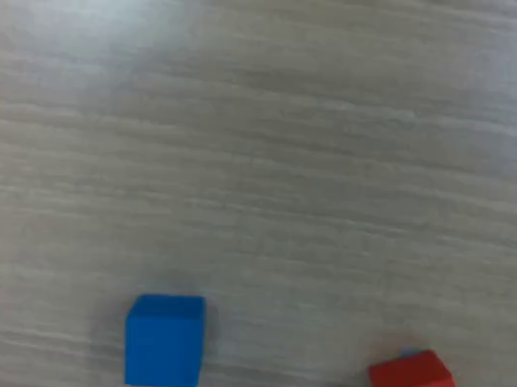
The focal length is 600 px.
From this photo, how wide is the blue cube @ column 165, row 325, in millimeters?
Looks like 26 millimeters.

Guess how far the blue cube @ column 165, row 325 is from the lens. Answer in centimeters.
About 20.2 centimeters from the camera.

